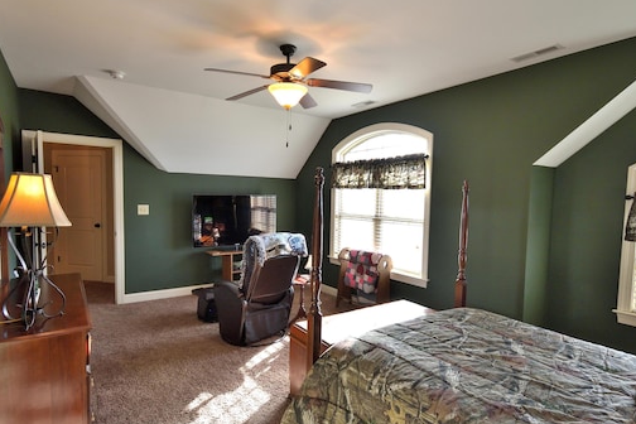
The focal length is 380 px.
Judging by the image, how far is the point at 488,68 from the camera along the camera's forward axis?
3458 millimetres

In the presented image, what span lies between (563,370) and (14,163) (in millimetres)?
4977

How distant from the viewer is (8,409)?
5.67 ft

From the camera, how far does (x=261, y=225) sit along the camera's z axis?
5.90m

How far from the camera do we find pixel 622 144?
10.2 feet

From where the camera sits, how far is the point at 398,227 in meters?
4.81

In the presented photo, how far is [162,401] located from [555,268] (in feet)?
11.7

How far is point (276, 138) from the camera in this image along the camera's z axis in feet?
18.2

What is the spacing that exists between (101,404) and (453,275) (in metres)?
3.38

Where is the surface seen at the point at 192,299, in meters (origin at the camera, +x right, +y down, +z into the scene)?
(-1.78, 1.24, 5.26)

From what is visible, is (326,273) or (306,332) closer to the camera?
(306,332)

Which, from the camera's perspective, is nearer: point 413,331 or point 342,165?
point 413,331

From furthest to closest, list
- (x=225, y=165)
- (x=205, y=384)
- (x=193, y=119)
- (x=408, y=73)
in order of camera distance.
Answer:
(x=225, y=165) > (x=193, y=119) > (x=408, y=73) > (x=205, y=384)

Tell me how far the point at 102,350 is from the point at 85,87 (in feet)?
8.76

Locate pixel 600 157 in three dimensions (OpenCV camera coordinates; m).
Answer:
(2.38, -0.46, 3.26)

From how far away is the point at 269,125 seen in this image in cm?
530

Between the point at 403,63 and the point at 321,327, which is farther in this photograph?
the point at 403,63

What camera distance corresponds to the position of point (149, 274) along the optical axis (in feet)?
17.0

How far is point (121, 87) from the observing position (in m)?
4.03

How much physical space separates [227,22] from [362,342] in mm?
2226

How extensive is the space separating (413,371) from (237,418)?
4.49ft

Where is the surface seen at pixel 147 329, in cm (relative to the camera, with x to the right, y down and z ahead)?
(-188, 130, 406)

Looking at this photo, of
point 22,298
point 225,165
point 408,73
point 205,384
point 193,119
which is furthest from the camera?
point 225,165
